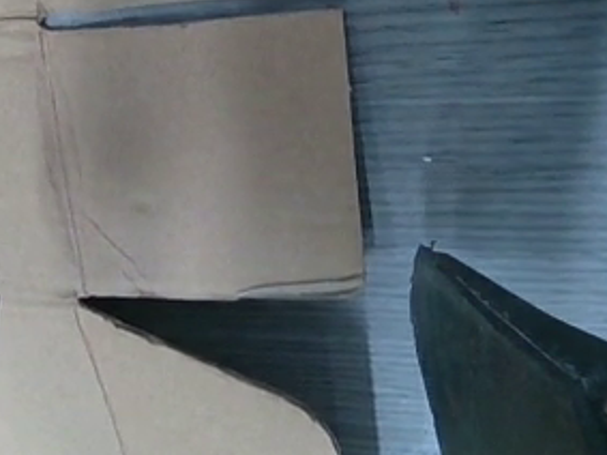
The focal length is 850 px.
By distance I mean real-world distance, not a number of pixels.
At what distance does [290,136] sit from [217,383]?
0.194 ft

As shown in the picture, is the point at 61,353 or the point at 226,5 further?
the point at 61,353

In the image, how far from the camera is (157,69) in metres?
0.153

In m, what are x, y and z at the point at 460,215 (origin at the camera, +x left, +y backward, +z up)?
(-0.028, -0.156, 0.002)

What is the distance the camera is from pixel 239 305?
17.9 cm

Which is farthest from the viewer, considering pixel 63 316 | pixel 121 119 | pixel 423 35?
pixel 63 316

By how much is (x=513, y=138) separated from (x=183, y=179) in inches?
2.44

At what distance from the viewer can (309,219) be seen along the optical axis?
16.3cm

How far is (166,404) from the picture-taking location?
0.193 meters

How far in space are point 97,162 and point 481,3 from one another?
8.0 cm

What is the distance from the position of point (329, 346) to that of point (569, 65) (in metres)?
0.075

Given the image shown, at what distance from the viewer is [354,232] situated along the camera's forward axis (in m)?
0.163

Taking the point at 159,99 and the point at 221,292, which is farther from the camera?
the point at 221,292

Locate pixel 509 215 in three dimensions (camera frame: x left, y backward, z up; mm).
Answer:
(-36, -154, 2)

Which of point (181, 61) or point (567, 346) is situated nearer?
point (567, 346)

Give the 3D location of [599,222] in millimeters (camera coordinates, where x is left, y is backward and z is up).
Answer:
(-50, -151, 1)

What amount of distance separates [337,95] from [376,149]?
1.2 centimetres

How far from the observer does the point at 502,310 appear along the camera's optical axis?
0.115 metres

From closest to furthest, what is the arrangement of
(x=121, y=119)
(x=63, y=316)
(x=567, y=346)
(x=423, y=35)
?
(x=567, y=346), (x=423, y=35), (x=121, y=119), (x=63, y=316)

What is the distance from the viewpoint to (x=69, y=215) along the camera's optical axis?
0.577 feet

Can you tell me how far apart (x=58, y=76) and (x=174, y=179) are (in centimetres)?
3.0

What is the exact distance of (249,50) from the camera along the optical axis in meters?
0.147

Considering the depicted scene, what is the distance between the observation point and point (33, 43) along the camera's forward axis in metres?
0.155
